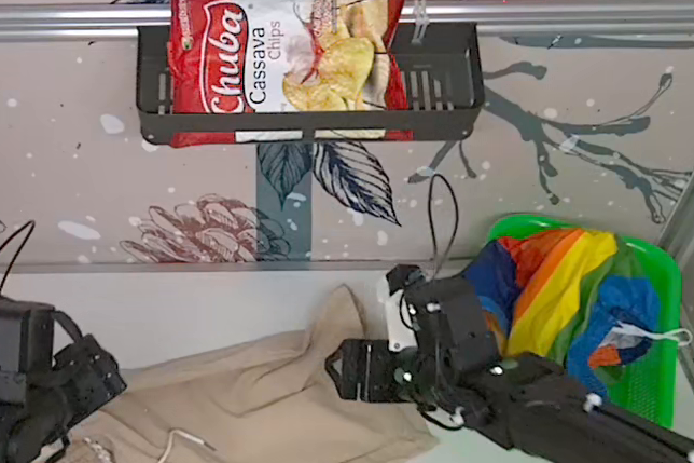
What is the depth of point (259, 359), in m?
1.101
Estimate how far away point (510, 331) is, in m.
1.035
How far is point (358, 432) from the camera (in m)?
1.027
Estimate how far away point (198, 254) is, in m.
1.283
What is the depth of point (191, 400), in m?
1.067
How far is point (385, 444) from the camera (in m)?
1.020
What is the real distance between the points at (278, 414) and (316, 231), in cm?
35.3
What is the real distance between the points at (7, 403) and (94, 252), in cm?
67.9
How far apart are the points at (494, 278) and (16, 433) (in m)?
0.726
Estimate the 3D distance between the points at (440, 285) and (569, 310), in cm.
31.3
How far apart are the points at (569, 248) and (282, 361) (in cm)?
40.7
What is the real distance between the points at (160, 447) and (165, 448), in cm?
0.8
